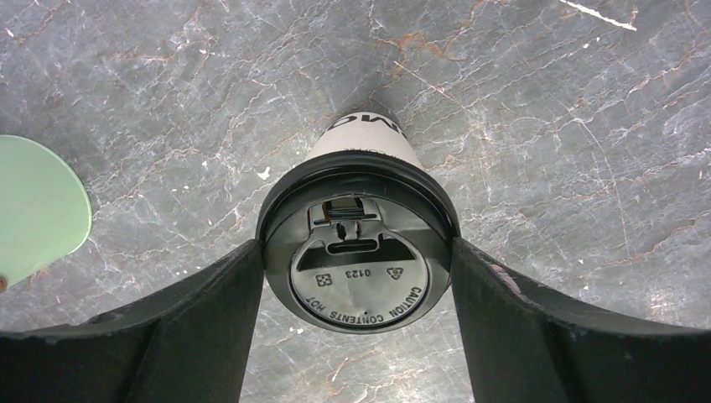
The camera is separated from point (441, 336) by 0.306m.
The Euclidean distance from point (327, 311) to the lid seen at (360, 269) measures 0.027m.
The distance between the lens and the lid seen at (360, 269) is 0.150m.
